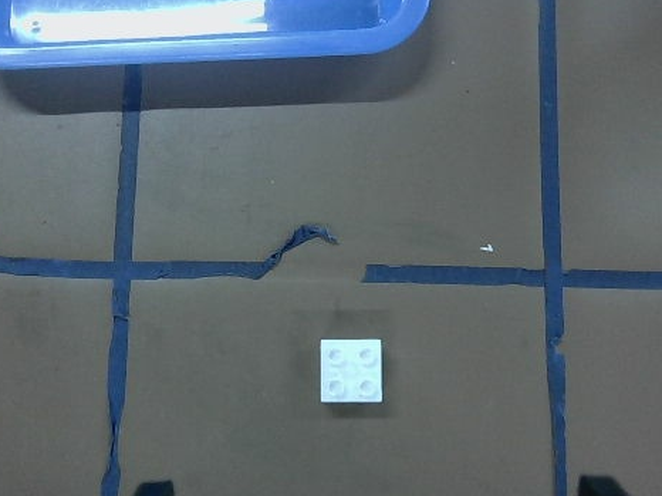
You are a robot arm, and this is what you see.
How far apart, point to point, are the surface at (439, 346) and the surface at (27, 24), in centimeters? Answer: Estimated: 30.5 centimeters.
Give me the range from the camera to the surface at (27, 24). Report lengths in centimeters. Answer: The surface at (27, 24) sits about 39.2 centimeters away.
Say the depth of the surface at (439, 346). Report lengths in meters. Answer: It's 0.340 meters away.
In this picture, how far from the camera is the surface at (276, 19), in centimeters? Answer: It's about 38.4 centimeters away.
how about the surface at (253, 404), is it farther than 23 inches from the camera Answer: nope
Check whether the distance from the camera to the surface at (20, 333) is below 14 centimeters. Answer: nope
